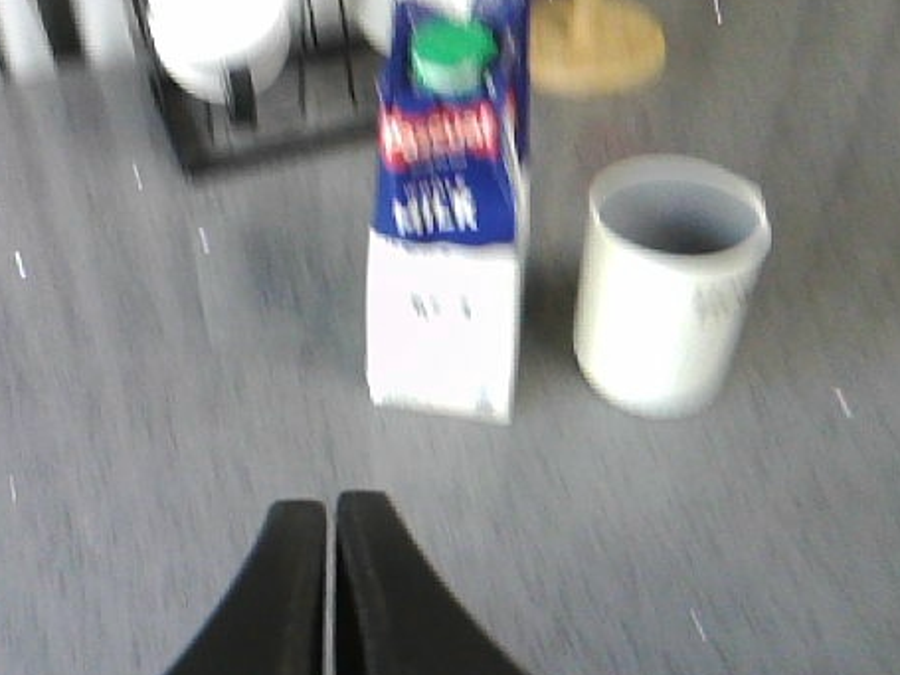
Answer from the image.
In reality, the untouched milk carton is 6.7 centimeters wide.
Seen from the camera, of the untouched milk carton and the HOME cup located at (x=677, y=244) the further one is the HOME cup.
The HOME cup located at (x=677, y=244) and the untouched milk carton located at (x=448, y=240) sit about 14.8 centimeters from each other.
